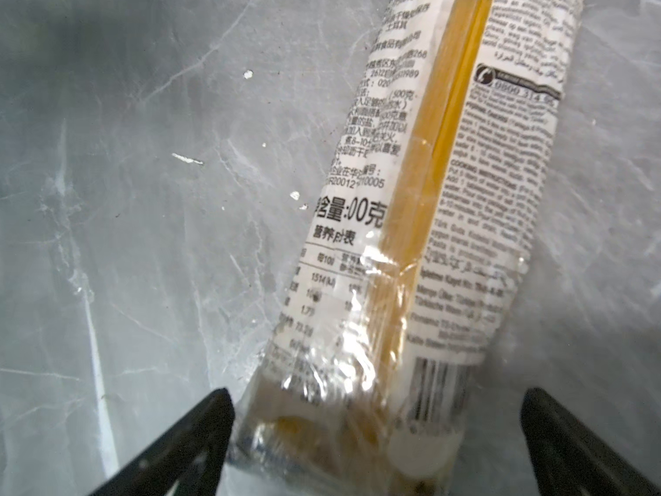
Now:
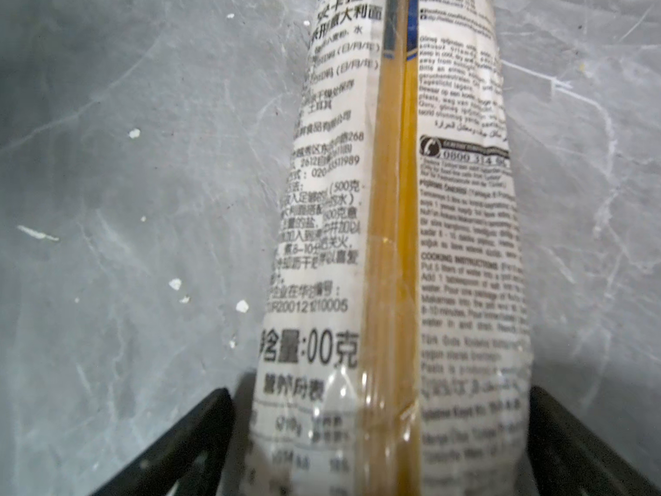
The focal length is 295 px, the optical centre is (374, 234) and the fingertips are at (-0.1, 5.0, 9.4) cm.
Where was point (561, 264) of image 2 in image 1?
[640, 173]
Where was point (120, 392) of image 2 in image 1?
[263, 274]
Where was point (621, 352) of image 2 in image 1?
out of view
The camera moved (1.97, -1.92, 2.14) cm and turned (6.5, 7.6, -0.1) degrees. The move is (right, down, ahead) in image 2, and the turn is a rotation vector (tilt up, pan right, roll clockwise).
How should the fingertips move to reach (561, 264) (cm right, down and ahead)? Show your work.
Same point in image 1: (640, 173)
Lens distortion: small, but non-square pixels can throw off triangulation
Estimated depth ≈ 11.2 cm
Right of the camera = (x − centre x) × depth / focal length = (561 − 374) × 11.2 / 295 = 7.1 cm
Down from the camera = (y − centre y) × depth / focal length = (264 − 234) × 11.2 / 295 = 1.1 cm
Offset = (right, down, depth) − fingertips = (7.1, 1.1, 11.2) − (-0.1, 5.0, 9.4) = (7.2, -3.9, 1.8) cm
Would the fingertips close on that exact spot? no
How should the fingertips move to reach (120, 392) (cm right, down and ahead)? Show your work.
Same point in image 1: (263, 274)
Lens distortion: small
Without the rotation = (263, 274) rotated by (-6.5, -7.6, 0.1) degrees = (212, 312)
Parallax in x = 212 − 120 = 92 px
Pixels from centre = 212 − 374 = -162 px
Depth = (focal length × move right − pixels from centre × move ahead) / parallax = (295 × 1.97 − (-162) × 2.14) / 92 = (581.15 − (-346.68)) / 92 = 927.83 / 92 = 10.1 cm
Right of the camera ≈ -8.8 cm
Down from the camera ≈ 5.1 cm
Offset = (right, down, depth) − fingertips = (-8.8, 5.1, 10.1) − (-0.1, 5.0, 9.4) = (-8.7, 0.1, 0.7) cm
Would the fingertips close on that exact spot? no
